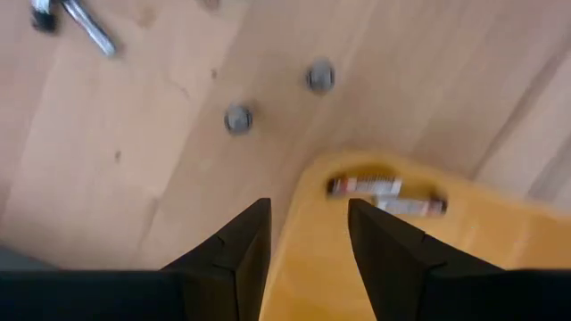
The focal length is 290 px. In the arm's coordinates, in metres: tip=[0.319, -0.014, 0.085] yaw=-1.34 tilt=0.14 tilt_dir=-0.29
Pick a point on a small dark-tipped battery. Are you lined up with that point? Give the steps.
Small dark-tipped battery: pixel (45, 20)
Where the gripper would land: (293, 160)
Offset right in the image ≈ -0.144 m
Offset up in the image ≈ 0.086 m
Image right, in the arm's axes = (cos(yaw), sin(yaw)) = (cos(-1.34), sin(-1.34)) = (0.229, -0.973)
Image up, in the arm's axes = (-sin(yaw), cos(yaw)) = (0.973, 0.229)
Move = offset right · image right + offset up · image up = -0.144 · (0.229, -0.973) + 0.086 · (0.973, 0.229) = (0.051, 0.160) m
New position = tip + move = (0.319, -0.014) + (0.051, 0.160) = (0.370, 0.146) m
Length of the move = √(0.051² + 0.160²) = 0.168 m
Lined up (within 0.02 m)? 0.168 ≥ 0.02, so no
